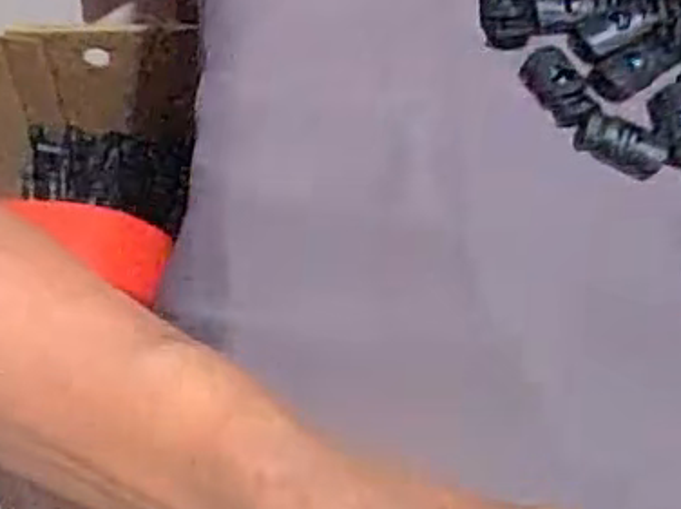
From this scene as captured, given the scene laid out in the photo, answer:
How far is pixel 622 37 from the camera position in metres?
0.378

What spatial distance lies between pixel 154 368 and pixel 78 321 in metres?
0.025

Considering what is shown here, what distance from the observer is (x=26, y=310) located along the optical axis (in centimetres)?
26.0

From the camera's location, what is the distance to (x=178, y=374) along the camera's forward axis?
0.241 meters

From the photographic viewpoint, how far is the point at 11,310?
0.859ft

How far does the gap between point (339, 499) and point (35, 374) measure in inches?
3.32

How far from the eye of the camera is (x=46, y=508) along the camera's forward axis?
0.341 m

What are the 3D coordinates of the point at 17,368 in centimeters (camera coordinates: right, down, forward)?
(-7.9, 2.8, 25.7)

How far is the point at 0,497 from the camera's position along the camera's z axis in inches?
13.38

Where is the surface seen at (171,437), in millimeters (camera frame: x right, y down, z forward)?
(-38, 41, 237)

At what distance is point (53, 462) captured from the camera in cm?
26.0

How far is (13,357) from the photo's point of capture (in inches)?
10.13

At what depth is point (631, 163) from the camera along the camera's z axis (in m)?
0.354

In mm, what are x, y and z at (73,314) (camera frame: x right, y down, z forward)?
(-65, 15, 254)
